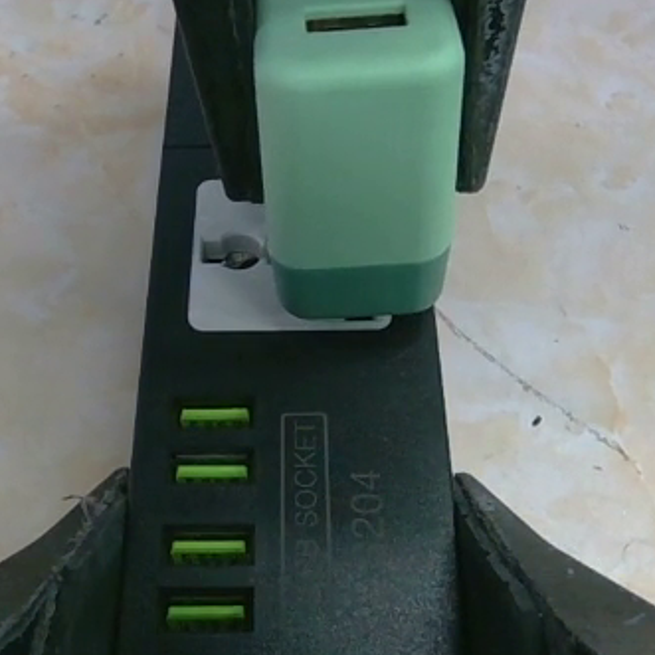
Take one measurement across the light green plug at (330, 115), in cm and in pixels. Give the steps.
True size ≈ 2.5 cm
Edge pixels: (260, 120), (459, 108)
Size in the image = √((459 − 260)² + (120 − 108)²) = 199 px
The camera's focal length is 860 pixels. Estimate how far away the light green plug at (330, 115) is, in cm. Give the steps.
Depth = focal length × true size ÷ size in the image = 860 × 2.5 ÷ 199 = 10.8 cm
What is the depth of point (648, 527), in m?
0.174
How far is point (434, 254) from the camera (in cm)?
12.2
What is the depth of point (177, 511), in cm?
12.5
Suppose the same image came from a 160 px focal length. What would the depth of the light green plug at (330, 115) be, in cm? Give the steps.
Depth = focal length × true size ÷ size in the image = 160 × 2.5 ÷ 199 = 2.0 cm
